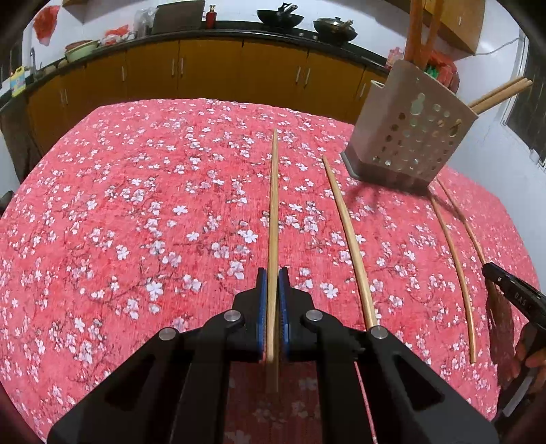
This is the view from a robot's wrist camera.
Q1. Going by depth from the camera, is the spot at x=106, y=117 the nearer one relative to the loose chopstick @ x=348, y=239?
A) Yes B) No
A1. B

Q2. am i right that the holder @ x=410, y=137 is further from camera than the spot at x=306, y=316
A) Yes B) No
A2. A

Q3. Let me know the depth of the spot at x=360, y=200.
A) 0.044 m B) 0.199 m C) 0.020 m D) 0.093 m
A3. B

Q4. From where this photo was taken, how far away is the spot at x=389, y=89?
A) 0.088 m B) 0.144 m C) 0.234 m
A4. B

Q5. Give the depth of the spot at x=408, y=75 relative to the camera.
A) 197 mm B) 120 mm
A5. B

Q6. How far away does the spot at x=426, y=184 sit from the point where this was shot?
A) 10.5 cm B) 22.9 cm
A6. B

